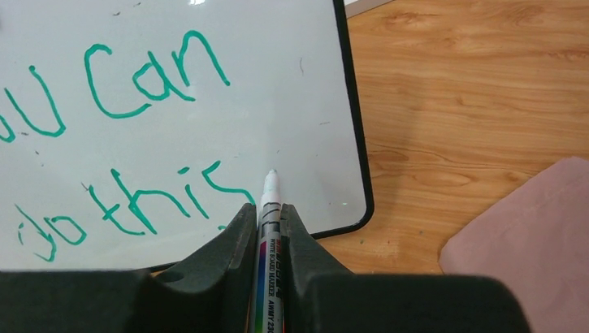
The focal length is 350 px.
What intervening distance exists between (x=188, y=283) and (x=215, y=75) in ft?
0.523

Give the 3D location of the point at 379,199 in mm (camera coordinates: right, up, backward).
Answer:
(71, -27, -292)

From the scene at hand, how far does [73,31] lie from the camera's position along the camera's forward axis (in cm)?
19.3

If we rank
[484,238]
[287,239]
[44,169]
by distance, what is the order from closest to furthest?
[287,239] < [44,169] < [484,238]

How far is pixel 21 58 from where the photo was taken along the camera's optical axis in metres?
0.199

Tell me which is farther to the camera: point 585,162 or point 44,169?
point 585,162

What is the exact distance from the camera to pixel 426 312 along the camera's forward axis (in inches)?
1.26

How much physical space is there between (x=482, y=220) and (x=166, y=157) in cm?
22.9

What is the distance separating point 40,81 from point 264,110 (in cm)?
13.6

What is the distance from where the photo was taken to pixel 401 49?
366mm

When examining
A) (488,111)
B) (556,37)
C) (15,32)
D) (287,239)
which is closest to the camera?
(287,239)

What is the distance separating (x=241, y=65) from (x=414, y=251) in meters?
0.185

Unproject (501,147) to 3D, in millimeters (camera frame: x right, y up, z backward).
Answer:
(174, 16, -296)

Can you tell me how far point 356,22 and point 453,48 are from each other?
10.9cm

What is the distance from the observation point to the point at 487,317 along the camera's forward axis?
0.032 metres

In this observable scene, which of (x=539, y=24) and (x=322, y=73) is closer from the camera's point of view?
(x=322, y=73)

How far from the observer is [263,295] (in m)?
0.098

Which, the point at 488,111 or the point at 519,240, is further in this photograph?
the point at 488,111

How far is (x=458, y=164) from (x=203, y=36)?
0.225m

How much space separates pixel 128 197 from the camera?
24.0 cm

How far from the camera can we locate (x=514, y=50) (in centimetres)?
34.0

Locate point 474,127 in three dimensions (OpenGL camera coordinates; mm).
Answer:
(158, 34, -308)

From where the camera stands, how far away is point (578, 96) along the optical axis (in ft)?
1.002
